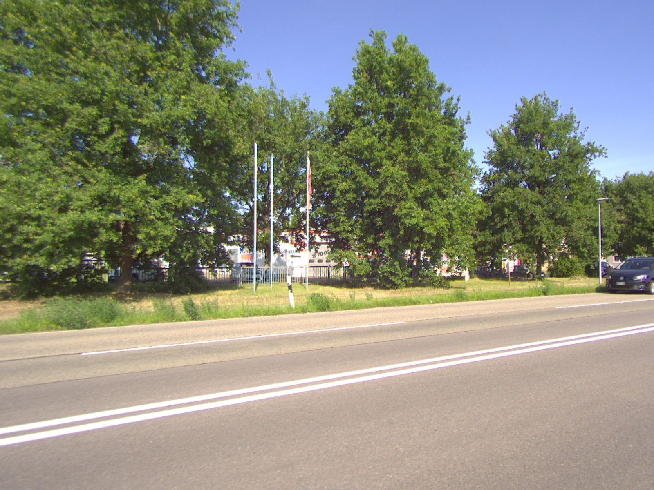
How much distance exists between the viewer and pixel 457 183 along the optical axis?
28861 millimetres

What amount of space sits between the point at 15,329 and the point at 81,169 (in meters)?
6.37

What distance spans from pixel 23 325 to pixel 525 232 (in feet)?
94.5

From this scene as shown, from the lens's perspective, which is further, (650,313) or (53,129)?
(53,129)

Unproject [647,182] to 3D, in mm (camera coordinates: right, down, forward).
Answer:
(31450, -5884, 38397)

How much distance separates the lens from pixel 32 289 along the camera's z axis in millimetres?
16991

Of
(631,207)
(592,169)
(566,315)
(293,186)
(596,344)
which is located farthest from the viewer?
(631,207)

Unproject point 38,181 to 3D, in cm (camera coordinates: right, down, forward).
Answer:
(-857, -181, 1229)

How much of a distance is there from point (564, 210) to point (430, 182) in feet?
43.2

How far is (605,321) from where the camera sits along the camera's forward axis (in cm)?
851

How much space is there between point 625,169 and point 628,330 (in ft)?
151

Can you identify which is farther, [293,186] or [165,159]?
[293,186]

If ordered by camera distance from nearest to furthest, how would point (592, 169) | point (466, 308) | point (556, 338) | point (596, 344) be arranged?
point (596, 344) → point (556, 338) → point (466, 308) → point (592, 169)

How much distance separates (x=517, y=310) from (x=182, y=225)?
12.7 m

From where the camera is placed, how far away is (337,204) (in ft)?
70.5

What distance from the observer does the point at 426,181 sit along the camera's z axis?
20978 millimetres

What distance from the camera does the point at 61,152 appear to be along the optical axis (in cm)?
1368

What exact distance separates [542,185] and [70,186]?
2876cm

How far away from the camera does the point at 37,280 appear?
17.2 metres

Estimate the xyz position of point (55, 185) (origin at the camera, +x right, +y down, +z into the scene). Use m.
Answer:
(-8.48, -1.80, 12.90)

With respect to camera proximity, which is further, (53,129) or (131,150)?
(131,150)

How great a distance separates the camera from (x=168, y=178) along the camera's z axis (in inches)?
606

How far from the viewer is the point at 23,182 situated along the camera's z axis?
1243 cm
